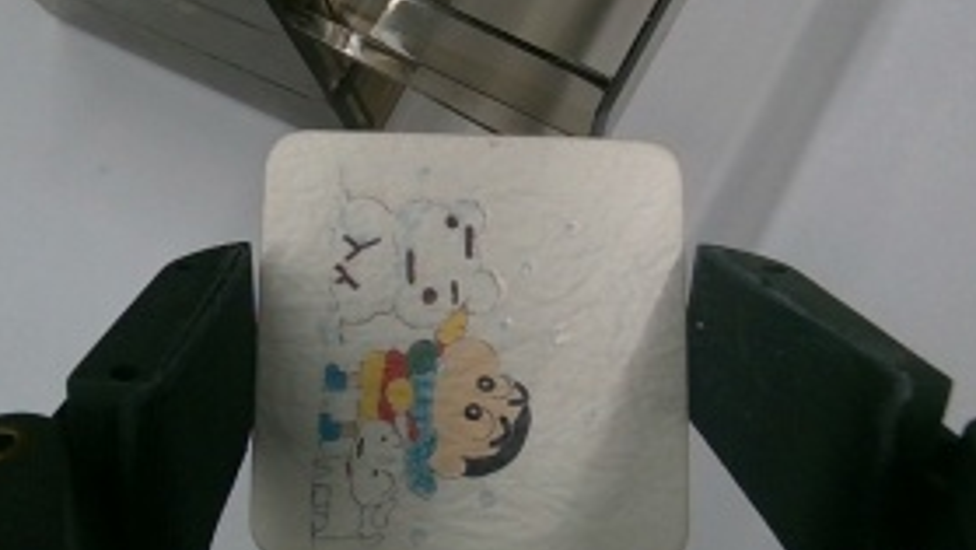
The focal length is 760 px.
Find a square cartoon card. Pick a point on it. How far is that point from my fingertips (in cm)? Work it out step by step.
Where the fingertips would meet: at (492, 338), depth ≈ 11.2 cm
Square cartoon card: at (470, 425), depth ≈ 9.9 cm
Forward = object depth - fingertip depth = 9.9 - 11.2 = -1.3 cm
Right of the fingertips ≈ -0.4 cm
Down from the fingertips ≈ 1.1 cm
Total distance = sqrt(forward^2 + right^2 + down^2) = sqrt((-1.3)^2 + (-0.4)^2 + 1.1^2) = 1.7 cm
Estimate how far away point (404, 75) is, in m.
0.17
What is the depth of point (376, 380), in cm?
10.0
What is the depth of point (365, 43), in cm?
16.5
